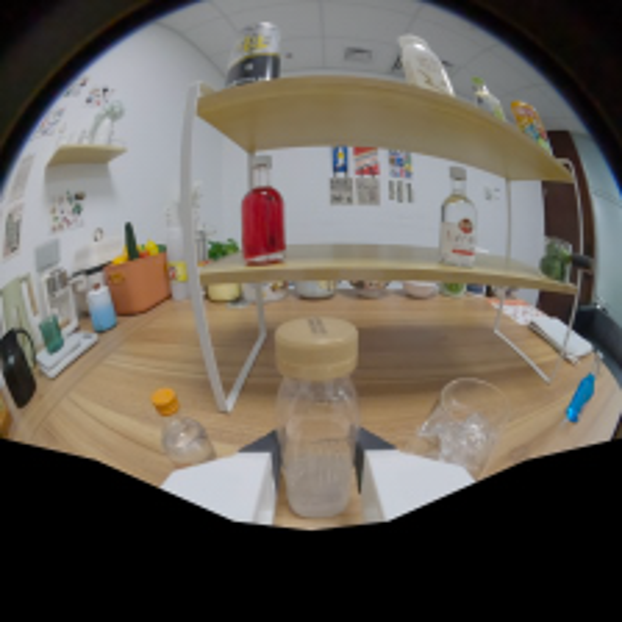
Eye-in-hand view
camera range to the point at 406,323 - 463 mm.
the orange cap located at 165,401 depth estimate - 127 mm.
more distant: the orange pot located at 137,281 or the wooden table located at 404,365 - The orange pot.
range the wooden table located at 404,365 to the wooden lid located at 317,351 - 281 mm.
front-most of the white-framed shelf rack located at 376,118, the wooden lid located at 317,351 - The wooden lid.
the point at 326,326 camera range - 106 mm.
